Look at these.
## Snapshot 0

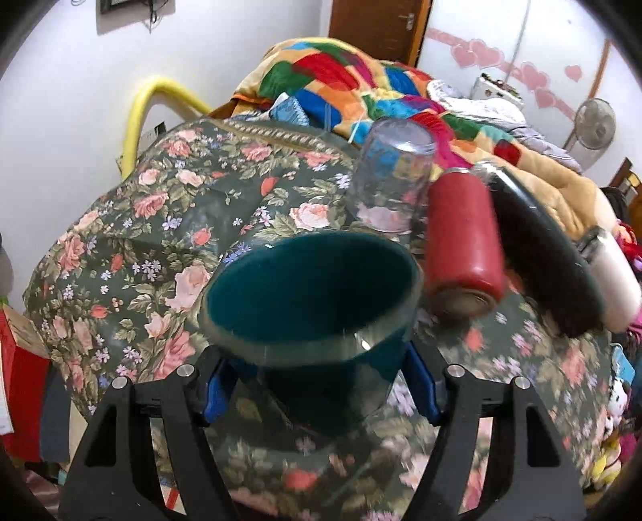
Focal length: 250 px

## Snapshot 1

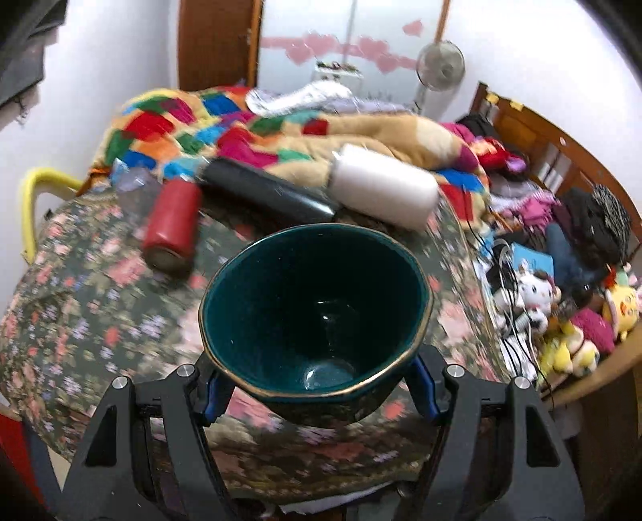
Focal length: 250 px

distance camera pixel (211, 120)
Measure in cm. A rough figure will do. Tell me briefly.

73cm, roughly.

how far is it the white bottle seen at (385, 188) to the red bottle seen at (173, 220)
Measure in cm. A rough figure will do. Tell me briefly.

Roughly 25cm in a straight line.

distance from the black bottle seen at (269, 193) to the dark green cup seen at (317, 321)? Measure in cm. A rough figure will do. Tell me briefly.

Looks like 18cm.

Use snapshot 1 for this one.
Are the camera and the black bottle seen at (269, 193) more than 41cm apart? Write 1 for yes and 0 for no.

0

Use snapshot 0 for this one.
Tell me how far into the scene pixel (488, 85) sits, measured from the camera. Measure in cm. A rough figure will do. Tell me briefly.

Close to 102cm.

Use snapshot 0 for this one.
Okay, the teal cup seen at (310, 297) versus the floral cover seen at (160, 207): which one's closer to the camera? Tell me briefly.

The teal cup is in front.

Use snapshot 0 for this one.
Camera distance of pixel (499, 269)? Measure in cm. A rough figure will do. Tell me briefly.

It's roughly 13cm from the lens.

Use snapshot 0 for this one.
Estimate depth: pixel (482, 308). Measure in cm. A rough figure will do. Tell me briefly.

Approximately 14cm.

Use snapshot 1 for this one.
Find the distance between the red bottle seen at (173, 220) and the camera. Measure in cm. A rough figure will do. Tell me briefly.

23cm from the camera.

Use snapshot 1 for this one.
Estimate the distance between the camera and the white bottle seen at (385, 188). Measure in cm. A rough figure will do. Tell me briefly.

The white bottle seen at (385, 188) sits about 28cm away.

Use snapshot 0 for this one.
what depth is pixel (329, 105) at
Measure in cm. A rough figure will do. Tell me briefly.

I'd say 45cm.

